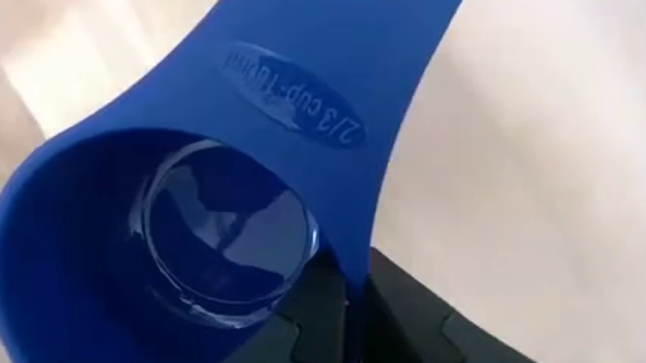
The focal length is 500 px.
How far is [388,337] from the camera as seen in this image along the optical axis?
75mm

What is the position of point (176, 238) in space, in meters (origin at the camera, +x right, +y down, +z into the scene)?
(-0.039, 0.015, 0.131)

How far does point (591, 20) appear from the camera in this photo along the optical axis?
0.174 metres

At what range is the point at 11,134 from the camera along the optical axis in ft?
0.599

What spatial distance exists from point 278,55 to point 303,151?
1.7 centimetres

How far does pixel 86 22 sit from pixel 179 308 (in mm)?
112

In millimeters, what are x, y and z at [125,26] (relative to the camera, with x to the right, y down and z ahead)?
(-71, -56, 176)

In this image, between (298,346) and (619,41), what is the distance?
0.555ft

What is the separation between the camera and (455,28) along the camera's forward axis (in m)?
0.175

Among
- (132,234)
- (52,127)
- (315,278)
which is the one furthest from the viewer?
(52,127)

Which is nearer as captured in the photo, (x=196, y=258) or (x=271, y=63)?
(x=271, y=63)

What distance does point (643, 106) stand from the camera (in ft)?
0.584

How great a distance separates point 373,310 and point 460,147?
0.369ft

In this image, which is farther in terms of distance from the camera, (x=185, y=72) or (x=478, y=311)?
(x=478, y=311)

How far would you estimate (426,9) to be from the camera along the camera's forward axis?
0.086 metres

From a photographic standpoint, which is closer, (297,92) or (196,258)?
(297,92)

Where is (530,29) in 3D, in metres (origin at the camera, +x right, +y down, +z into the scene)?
(0.072, -0.053, 0.175)

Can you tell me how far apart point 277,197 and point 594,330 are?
14.0 cm

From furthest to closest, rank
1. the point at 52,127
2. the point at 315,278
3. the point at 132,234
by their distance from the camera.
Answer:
the point at 52,127 → the point at 132,234 → the point at 315,278

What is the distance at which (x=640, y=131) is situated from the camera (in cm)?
17.9

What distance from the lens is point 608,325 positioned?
190 mm

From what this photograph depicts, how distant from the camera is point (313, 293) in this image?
7.7cm
